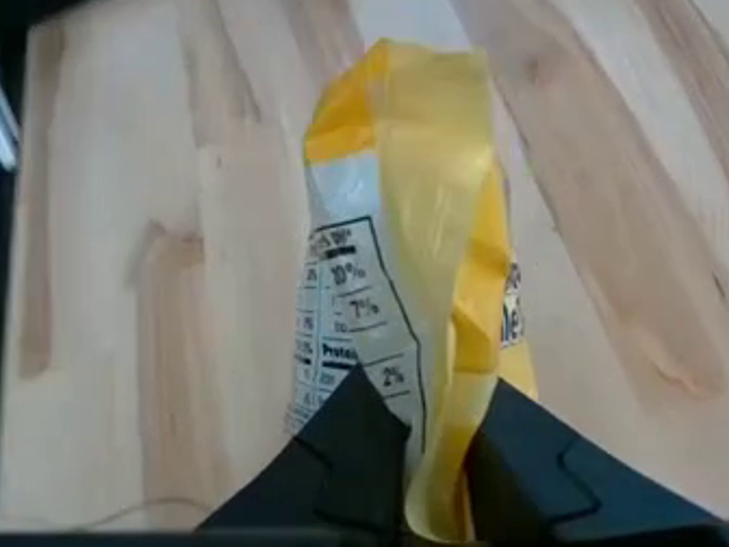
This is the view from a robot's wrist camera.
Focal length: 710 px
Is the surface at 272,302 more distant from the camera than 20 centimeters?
Yes

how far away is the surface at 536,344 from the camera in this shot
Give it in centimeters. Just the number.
23.4

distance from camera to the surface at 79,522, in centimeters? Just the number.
25.1

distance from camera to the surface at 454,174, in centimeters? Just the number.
9.3

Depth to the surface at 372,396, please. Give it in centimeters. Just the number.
8.9

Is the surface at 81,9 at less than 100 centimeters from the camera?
Yes

